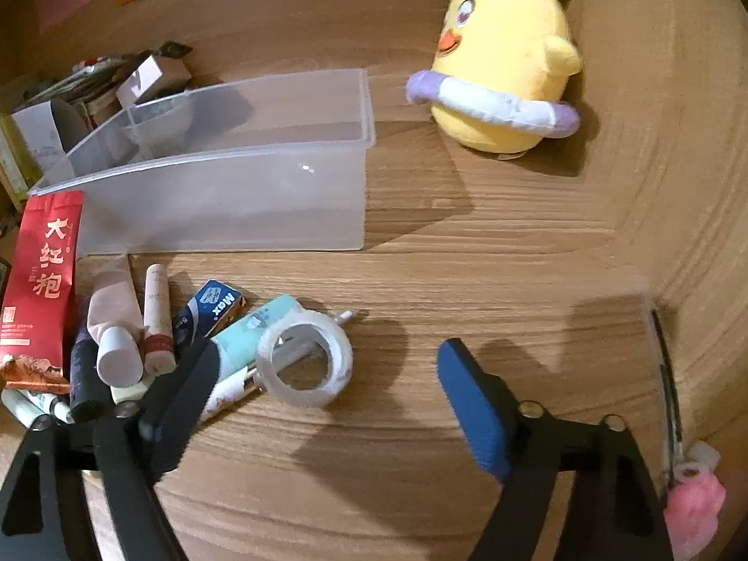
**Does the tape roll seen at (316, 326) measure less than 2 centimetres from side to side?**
no

